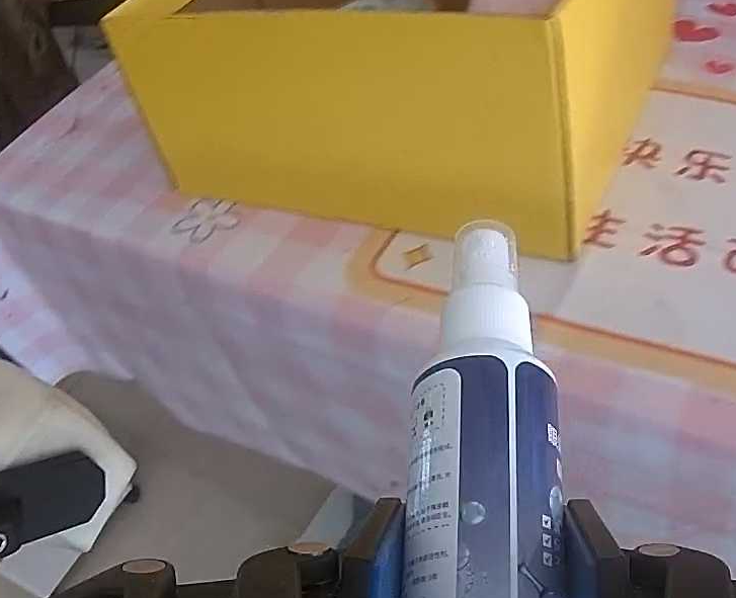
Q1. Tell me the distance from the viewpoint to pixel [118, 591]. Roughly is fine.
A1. 83 mm.

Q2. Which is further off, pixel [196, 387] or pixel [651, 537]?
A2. Pixel [196, 387].

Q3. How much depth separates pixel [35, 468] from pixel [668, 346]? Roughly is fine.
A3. 117 mm.

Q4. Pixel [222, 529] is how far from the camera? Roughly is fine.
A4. 1109 mm.

